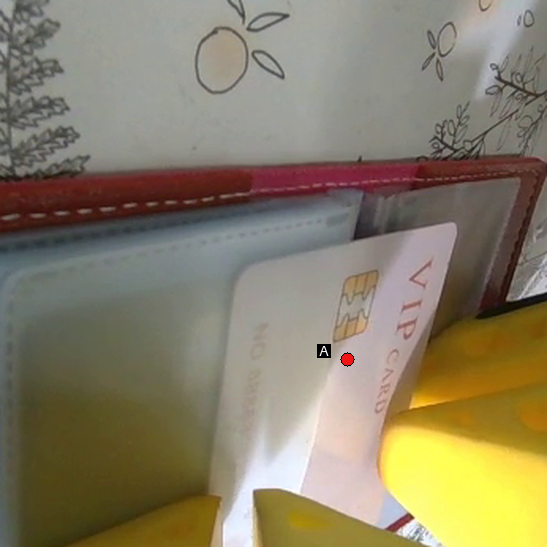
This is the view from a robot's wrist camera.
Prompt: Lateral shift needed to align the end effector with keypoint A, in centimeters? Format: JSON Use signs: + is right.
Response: {"right_cm": 2.0}

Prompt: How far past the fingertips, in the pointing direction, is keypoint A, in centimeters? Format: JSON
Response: {"estimate_cm": 2.6}

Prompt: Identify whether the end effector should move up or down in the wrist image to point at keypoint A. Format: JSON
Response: {"estimate": "up"}

